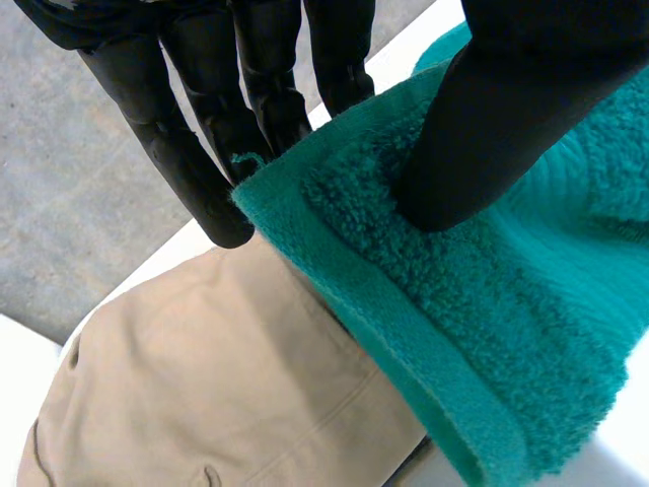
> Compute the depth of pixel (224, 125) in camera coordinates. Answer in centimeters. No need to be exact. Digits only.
13
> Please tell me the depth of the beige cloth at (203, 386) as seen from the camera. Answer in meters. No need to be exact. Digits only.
0.20
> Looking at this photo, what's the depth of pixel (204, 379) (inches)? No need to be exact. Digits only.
8
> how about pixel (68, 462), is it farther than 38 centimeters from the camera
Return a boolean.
false
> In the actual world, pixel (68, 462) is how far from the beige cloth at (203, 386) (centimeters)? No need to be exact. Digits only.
8
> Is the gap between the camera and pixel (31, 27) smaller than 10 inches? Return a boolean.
false
